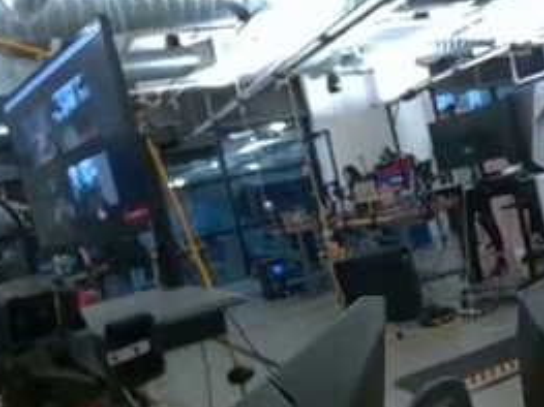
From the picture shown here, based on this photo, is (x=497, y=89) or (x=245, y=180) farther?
(x=245, y=180)

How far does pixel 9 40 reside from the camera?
13.429 ft

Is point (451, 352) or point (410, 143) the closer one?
point (451, 352)

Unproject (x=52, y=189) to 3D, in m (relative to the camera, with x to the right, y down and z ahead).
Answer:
(-0.437, -0.030, 1.472)

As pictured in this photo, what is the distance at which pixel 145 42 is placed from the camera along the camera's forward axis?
5.050 meters

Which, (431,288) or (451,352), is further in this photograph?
(431,288)

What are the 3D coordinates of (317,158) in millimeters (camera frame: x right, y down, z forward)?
(375, -358, 5282)

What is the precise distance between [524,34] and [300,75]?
1767 mm

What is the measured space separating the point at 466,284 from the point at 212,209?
2.054 m

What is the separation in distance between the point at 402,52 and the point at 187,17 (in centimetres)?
161.1

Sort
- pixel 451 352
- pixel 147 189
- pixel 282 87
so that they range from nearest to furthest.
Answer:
1. pixel 147 189
2. pixel 451 352
3. pixel 282 87

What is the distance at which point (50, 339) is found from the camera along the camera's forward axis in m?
0.593

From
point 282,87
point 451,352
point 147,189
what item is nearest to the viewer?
point 147,189

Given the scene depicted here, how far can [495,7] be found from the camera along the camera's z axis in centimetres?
491.2

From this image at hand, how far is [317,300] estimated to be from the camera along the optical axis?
5.446m

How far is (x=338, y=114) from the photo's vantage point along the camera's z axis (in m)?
5.258

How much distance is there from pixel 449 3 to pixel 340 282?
227.4cm

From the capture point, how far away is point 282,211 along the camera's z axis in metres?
5.343

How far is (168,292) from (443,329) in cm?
326.4

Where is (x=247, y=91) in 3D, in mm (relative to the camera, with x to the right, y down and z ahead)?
(-164, -851, 5218)

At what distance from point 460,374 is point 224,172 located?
8.609 feet

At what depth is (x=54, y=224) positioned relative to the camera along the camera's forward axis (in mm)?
1505

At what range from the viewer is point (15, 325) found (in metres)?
0.583
